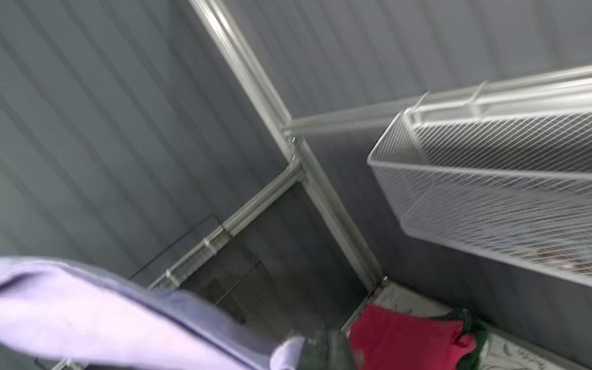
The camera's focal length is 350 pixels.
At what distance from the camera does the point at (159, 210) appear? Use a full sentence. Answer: Looking through the camera, the point at (159, 210) is about 29.5 in away.
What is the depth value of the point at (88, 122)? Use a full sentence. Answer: Seen from the camera, the point at (88, 122) lies at a depth of 27.1 in.
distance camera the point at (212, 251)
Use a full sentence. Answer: Relative to the camera, the point at (212, 251) sits at a depth of 30.7 in.
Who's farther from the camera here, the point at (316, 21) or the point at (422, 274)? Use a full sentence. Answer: When the point at (316, 21) and the point at (422, 274) are compared by camera distance, the farther is the point at (422, 274).
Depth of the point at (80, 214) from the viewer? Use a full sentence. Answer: In this image, the depth of the point at (80, 214) is roughly 27.4 in.
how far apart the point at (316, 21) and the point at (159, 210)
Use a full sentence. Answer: distance from the point at (316, 21) to the point at (159, 210) is roughly 18.7 in
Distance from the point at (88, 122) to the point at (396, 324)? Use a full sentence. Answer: The distance separating the point at (396, 324) and the point at (88, 122) is roughly 27.7 in.
